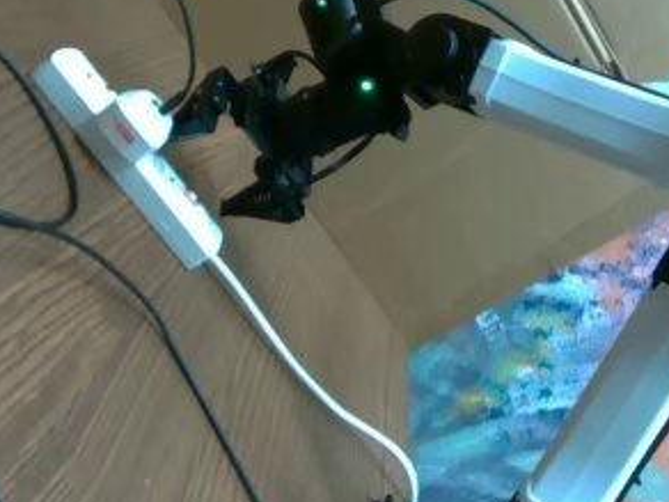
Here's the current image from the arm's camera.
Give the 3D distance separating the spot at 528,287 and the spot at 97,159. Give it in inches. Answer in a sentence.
The distance separating the spot at 528,287 and the spot at 97,159 is roughly 25.9 in.

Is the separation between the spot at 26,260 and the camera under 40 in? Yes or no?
Yes.

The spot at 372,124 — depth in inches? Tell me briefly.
The scene depth at the spot at 372,124 is 23.9 in.

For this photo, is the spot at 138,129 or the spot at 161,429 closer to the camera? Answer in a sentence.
Between the spot at 161,429 and the spot at 138,129, the nearer to the camera turns out to be the spot at 161,429.

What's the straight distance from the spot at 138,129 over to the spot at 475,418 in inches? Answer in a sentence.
From the spot at 138,129 to the spot at 475,418 it is 30.4 in.

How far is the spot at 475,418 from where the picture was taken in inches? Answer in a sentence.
From where the picture was taken, the spot at 475,418 is about 45.7 in away.

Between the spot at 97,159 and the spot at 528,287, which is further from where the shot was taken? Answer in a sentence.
Between the spot at 528,287 and the spot at 97,159, the object deeper in the scene is the spot at 528,287.

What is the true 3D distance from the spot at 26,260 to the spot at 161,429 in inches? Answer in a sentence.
The vector from the spot at 26,260 to the spot at 161,429 has a length of 5.4 in.

